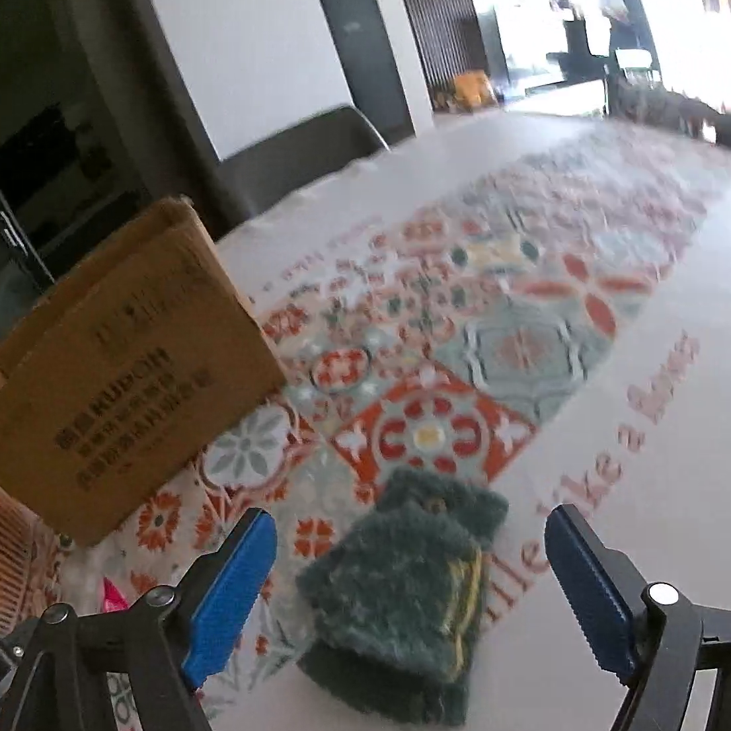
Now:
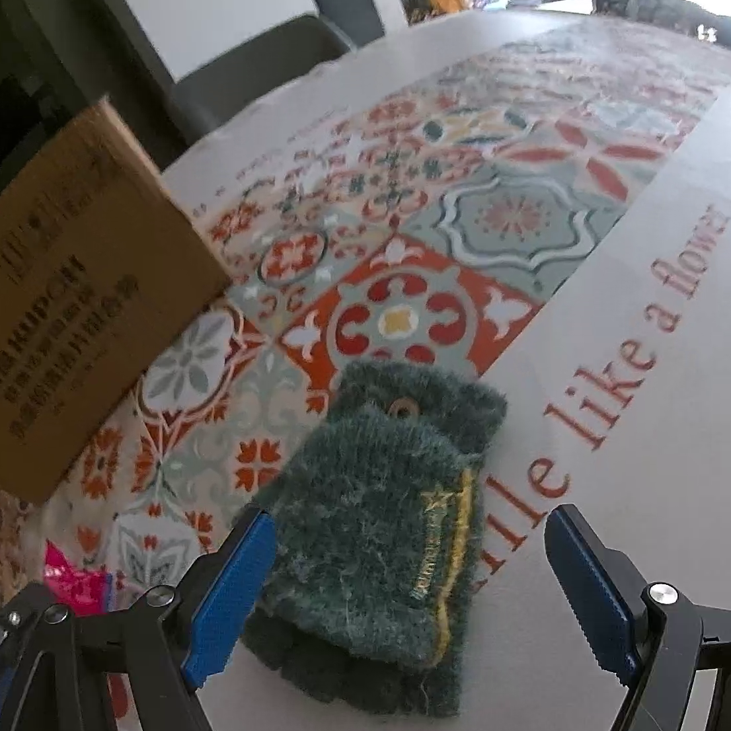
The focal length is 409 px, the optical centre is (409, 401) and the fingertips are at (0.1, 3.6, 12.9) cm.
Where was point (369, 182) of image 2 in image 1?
[404, 305]
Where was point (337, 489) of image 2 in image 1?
[388, 559]
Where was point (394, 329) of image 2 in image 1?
[426, 442]
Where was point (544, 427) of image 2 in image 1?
[534, 522]
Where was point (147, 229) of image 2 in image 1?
[224, 333]
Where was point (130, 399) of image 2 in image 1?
[191, 470]
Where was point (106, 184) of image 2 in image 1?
[195, 290]
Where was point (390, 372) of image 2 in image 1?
[425, 478]
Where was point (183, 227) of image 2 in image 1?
[253, 333]
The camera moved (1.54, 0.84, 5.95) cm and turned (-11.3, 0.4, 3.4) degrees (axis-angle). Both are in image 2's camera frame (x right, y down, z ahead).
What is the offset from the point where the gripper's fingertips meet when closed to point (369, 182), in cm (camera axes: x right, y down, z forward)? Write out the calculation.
Match in image 1: (404, 305)
Lens distortion: too large to triangulate
Depth by eye ≈ 25.6 cm
Right of the camera ≈ -2.8 cm
Down from the camera ≈ -15.4 cm
Offset = (right, down, depth) − fingertips = (-2.8, -15.4, 25.6) − (0.1, 3.6, 12.9) = (-2.9, -19.0, 12.7) cm
Between the fingers? no
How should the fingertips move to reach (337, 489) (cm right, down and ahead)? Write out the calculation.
Match in image 1: (388, 559)
Lens distortion: small
Without the rotation = (388, 559) rotated by (11.3, -0.4, -3.4) degrees = (393, 473)
Disparity in x = 393 − 337 = 56 px
Pixels from centre = 393 − 409 = -16 px
Depth = (focal length × move right − pixels from centre × move ahead) ÷ disparity = (409 × 1.54 − (-16) × 5.95) ÷ 56 = (629.86 − (-95.2)) ÷ 56 = 725.06 ÷ 56 = 12.9 cm
Right of the camera = (x − centre x) × depth ÷ focal length = (337 − 409) × 12.9 ÷ 409 = -2.3 cm
Down from the camera = (y − centre y) × depth ÷ focal length = (489 − 401) × 12.9 ÷ 409 = 2.8 cm
Offset = (right, down, depth) − fingertips = (-2.3, 2.8, 12.9) − (0.1, 3.6, 12.9) = (-2.4, -0.8, 0.0) cm
Between the fingers? maybe
